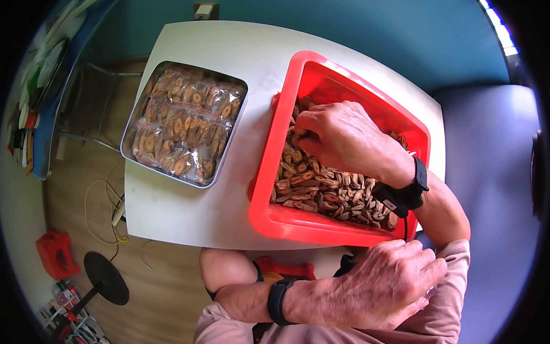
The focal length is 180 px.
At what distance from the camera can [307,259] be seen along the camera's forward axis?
2.825ft

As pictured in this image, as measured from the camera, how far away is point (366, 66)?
0.375 metres

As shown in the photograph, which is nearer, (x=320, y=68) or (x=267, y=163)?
(x=267, y=163)

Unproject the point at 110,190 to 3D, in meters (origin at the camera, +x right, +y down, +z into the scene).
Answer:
(-0.770, 0.080, 0.572)

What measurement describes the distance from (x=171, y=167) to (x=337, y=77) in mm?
292

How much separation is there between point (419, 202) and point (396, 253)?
0.085 metres

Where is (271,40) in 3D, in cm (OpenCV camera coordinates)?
(-0.6, -29.1, 31.9)

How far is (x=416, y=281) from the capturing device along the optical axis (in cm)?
9.2

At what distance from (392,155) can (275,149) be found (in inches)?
5.35

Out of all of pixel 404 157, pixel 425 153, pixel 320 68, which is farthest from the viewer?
pixel 425 153

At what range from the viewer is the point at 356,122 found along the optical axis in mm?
182

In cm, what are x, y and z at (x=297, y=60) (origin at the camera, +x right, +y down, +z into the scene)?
(2.8, -13.6, 18.8)

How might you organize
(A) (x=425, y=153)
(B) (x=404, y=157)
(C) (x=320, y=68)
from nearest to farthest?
(B) (x=404, y=157) < (C) (x=320, y=68) < (A) (x=425, y=153)

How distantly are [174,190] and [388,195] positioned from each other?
13.75 inches

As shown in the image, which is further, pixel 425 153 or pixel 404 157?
pixel 425 153

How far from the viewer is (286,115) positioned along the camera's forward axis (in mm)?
188

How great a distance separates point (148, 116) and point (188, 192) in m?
0.161

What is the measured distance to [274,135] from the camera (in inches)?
7.26

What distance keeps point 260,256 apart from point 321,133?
72.2 centimetres

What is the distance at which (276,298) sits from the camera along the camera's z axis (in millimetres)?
178

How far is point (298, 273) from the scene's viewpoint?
0.700m

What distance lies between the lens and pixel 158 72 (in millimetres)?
251

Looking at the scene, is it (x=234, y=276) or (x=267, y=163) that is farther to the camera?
(x=234, y=276)
